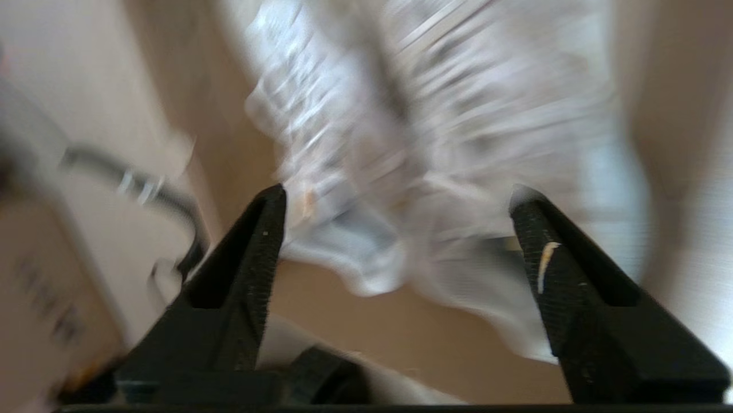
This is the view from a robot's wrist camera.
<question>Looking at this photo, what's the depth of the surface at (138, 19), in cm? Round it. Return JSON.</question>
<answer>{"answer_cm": 31}</answer>
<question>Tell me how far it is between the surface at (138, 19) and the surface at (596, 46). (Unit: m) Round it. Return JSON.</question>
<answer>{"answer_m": 0.35}</answer>
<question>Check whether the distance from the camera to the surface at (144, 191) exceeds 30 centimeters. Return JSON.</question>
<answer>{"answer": true}</answer>
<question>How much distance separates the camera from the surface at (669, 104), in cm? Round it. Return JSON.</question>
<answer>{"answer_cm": 22}</answer>
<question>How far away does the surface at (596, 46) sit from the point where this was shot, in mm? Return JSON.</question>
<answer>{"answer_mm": 223}</answer>
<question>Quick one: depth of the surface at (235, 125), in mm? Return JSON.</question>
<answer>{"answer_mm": 367}</answer>
